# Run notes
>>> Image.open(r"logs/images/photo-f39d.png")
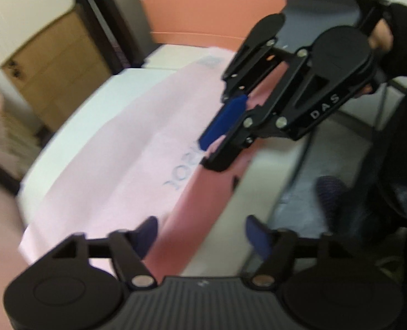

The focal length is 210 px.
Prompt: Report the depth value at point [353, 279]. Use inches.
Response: 1.9 in.

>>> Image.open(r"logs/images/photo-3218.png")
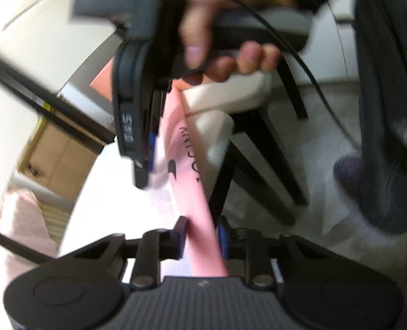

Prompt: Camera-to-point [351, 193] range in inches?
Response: I'd estimate 16.5 in.

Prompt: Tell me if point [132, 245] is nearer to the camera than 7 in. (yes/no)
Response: yes

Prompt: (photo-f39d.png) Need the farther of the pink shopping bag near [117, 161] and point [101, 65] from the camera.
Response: Point [101, 65] is more distant.

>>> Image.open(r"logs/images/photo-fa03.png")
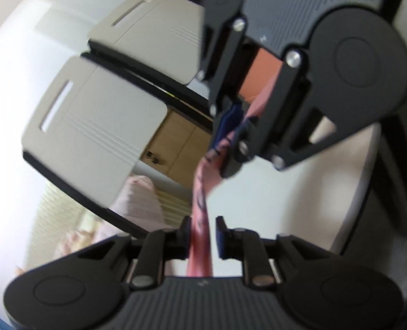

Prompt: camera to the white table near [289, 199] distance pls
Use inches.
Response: About 9.1 in from the camera.

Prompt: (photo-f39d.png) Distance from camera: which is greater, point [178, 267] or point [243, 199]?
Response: Point [243, 199] is the more distant one.

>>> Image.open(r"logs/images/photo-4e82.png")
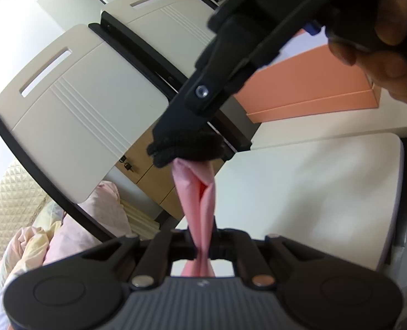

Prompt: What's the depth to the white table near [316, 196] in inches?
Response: Depth: 7.9 in.

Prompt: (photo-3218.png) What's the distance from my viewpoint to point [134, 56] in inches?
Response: Estimated at 4.1 in.

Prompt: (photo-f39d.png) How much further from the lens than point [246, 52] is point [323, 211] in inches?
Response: 14.5 in, approximately.

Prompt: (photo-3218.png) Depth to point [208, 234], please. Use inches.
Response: Close to 5.4 in.

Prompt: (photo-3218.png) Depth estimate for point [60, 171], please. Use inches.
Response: Around 29.5 in.

